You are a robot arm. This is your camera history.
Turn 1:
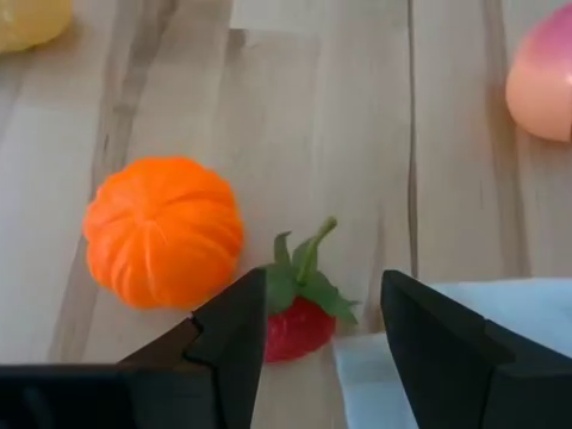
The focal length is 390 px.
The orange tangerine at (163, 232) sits 115 mm from the camera.
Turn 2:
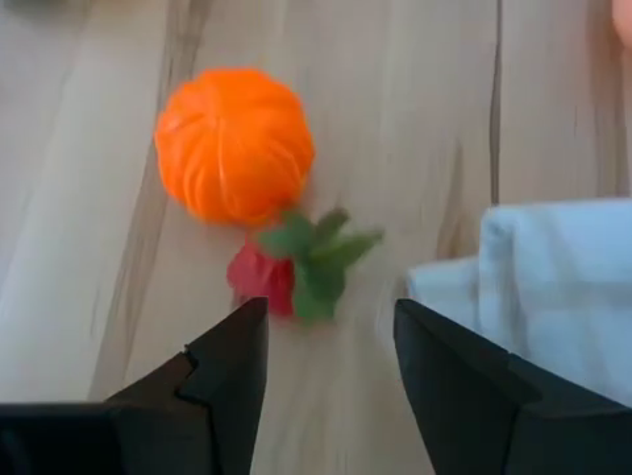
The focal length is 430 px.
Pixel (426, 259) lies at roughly 149 mm from the camera.
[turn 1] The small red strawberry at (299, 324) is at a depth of 128 mm.
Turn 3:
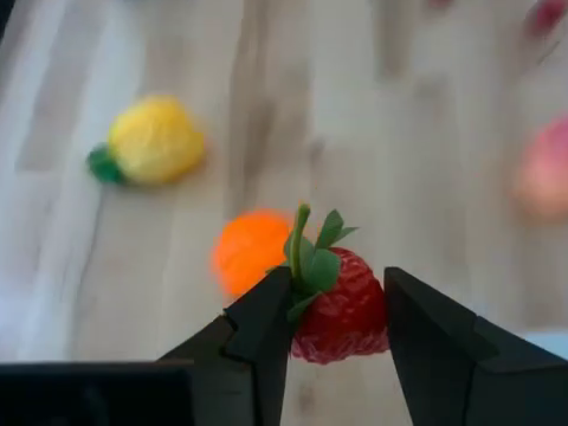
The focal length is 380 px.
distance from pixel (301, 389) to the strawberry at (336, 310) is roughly 127 mm
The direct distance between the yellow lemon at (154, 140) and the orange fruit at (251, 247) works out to 88 mm.
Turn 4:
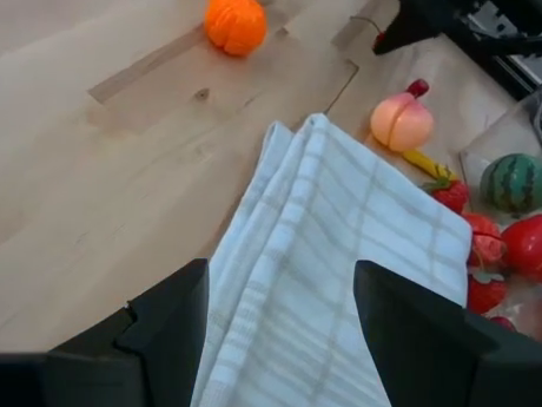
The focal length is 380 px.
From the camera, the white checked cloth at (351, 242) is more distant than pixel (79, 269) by 69 mm.
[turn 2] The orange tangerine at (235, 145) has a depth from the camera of 124 mm.
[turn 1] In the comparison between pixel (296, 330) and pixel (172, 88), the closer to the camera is pixel (296, 330).
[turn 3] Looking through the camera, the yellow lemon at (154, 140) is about 224 mm away.
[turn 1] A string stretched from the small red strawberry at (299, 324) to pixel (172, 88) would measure 118 mm.
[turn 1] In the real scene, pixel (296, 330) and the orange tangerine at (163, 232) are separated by 53 mm, point to point.
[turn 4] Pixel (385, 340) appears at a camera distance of 89 mm.
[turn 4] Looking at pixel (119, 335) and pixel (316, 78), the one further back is pixel (316, 78).
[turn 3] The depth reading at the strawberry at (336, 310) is 96 mm.
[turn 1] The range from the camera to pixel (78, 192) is 158 mm.
